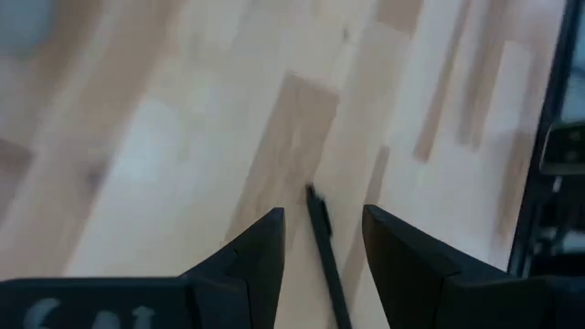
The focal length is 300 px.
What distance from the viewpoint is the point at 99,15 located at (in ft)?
0.66

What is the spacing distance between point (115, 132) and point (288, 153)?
0.390 feet

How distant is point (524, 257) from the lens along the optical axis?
25.4 cm

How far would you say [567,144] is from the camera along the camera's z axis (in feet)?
0.78

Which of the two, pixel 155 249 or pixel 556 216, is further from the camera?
pixel 556 216

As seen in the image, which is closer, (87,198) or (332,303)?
(87,198)

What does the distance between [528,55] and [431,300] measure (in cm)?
31.3

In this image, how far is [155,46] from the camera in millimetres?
208

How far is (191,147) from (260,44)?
9.3 cm

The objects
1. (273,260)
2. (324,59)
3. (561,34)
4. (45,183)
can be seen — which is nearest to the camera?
(273,260)

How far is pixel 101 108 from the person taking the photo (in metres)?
0.20

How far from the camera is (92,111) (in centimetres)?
19.7

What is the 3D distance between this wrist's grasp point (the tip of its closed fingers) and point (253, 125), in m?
0.13

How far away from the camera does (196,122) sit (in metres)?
0.21

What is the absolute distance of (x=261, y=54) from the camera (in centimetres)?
22.3

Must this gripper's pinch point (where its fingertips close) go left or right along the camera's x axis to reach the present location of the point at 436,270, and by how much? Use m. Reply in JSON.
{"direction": "right", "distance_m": 0.019}

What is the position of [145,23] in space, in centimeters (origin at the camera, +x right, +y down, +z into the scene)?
(-10.6, -10.2, 20.8)

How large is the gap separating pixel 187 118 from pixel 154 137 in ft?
0.09

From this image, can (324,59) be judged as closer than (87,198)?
No

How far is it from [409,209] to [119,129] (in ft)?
0.73

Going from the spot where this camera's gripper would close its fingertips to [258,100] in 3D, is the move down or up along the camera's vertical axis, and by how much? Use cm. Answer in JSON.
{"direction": "up", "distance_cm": 6.8}

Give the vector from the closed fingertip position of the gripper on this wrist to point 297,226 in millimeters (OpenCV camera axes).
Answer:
(-9, 24, 108)

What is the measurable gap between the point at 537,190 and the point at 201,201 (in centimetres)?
28.3

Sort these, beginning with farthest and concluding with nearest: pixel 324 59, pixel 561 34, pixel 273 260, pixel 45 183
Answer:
pixel 561 34 → pixel 324 59 → pixel 45 183 → pixel 273 260

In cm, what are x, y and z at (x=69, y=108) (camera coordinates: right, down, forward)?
(-14.9, -3.9, 19.4)

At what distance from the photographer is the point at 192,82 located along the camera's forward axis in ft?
0.69

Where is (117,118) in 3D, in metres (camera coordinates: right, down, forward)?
(-0.121, -0.033, 0.199)
